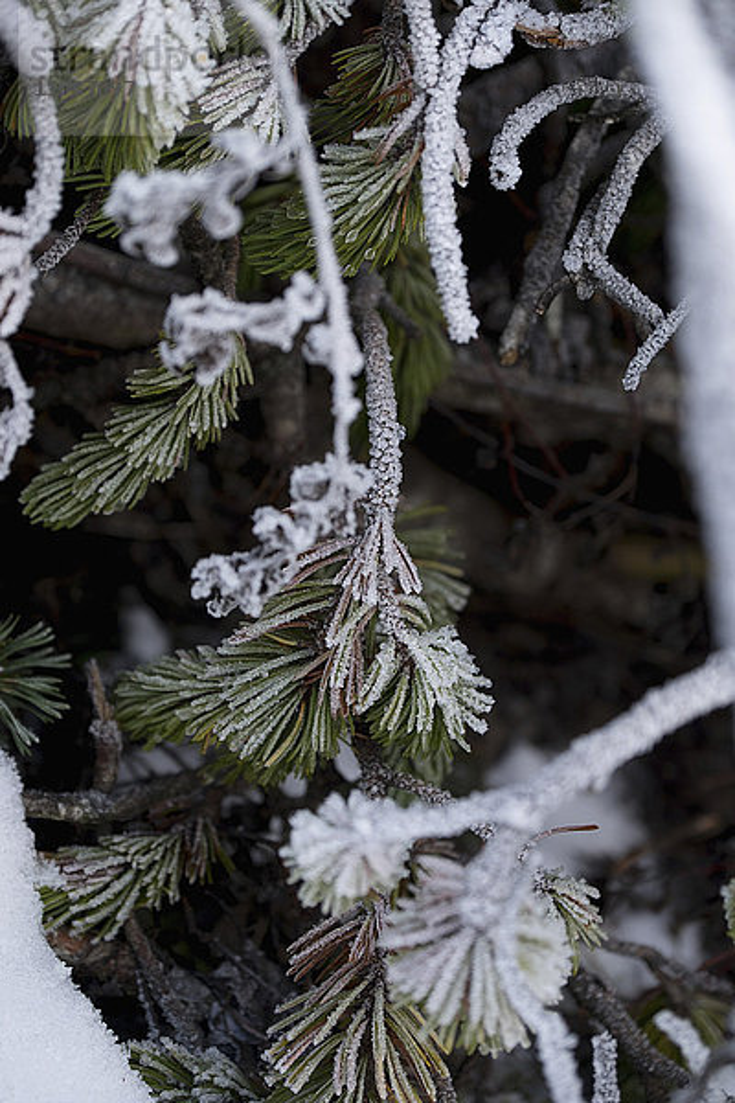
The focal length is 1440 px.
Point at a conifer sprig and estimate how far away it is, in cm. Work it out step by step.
Pixel: (136, 443)
Edge pixels: (32, 519), (248, 364)
Size in pixels = sqrt((248 - 32)**2 + (519 - 364)**2) = 266 px
Real size ~ 11.2 cm
Depth = focal length * real size / size in pixels = 1440 * 11.2 / 266 = 60.6 cm
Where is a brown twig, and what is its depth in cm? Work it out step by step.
Pixel: (103, 734)
Edge pixels: (92, 659), (109, 791)
Size in pixels = sqrt((109 - 92)**2 + (791 - 659)**2) = 133 px
Real size ~ 6.2 cm
Depth = focal length * real size / size in pixels = 1440 * 6.2 / 133 = 67.1 cm
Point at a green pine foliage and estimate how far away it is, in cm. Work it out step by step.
Pixel: (353, 170)
Edge pixels: (311, 267), (399, 50)
Size in pixels = sqrt((399 - 311)**2 + (267 - 50)**2) = 234 px
Real size ~ 9.3 cm
Depth = focal length * real size / size in pixels = 1440 * 9.3 / 234 = 57.2 cm
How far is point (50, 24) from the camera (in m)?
0.528
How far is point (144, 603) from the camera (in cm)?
91.3
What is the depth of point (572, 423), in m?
0.988
